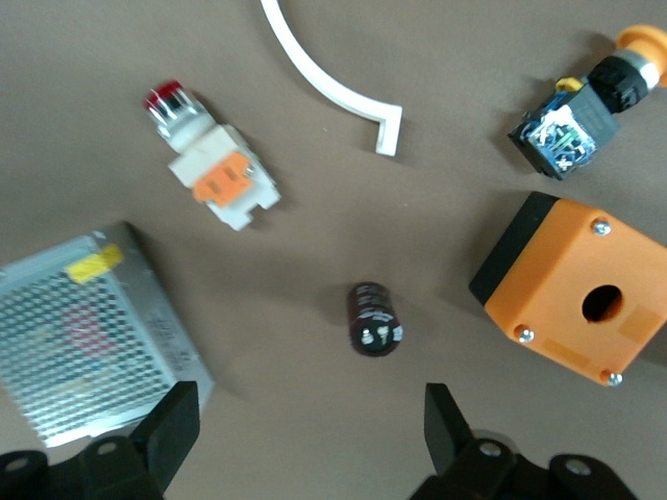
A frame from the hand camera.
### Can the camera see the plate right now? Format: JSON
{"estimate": false}

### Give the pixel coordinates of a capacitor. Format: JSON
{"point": [375, 320]}

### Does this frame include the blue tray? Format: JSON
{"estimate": false}

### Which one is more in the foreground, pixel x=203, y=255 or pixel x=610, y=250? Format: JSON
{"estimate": "pixel x=610, y=250"}

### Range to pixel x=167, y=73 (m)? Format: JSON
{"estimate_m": 0.225}

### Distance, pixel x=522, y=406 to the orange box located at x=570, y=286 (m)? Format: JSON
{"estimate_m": 0.138}

